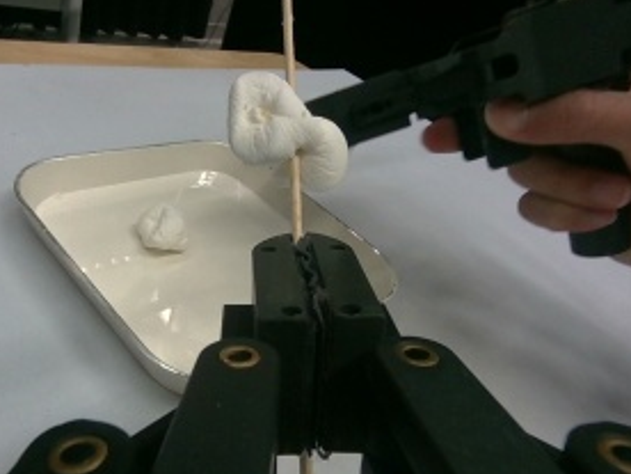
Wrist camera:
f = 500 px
Input: Determine the physical width of the marshmallow. Give it in cm.
Output: 2.4 cm
Input: From the camera, how far is the marshmallow? Give it in cm.
Output: 23.5 cm
